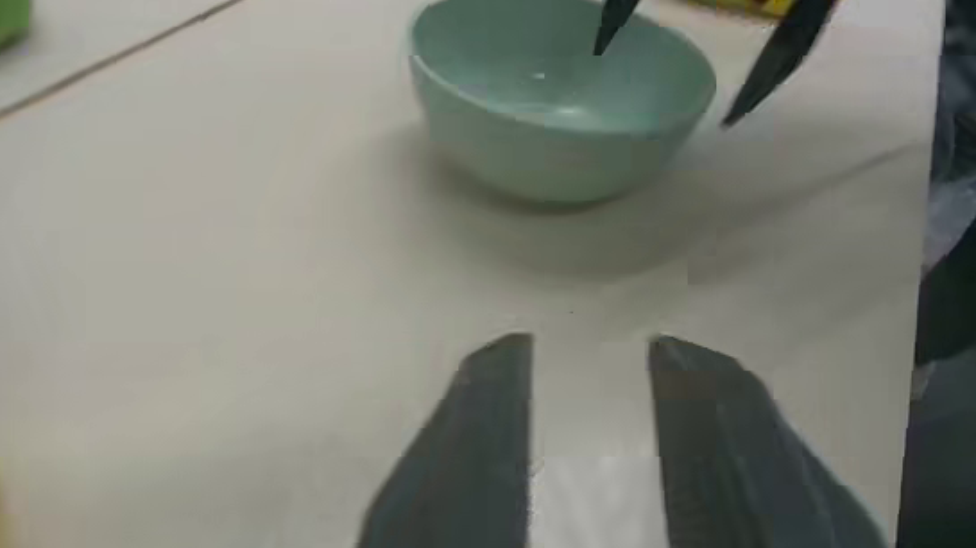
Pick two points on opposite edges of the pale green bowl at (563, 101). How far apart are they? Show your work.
Real size ~ 11.7 cm
Opposite edges: (410, 50), (682, 141)
Apparent size = sqrt((682 - 410)**2 + (141 - 50)**2) = 287 px
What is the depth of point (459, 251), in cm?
27.8
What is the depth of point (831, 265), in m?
0.300
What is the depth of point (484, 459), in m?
0.068
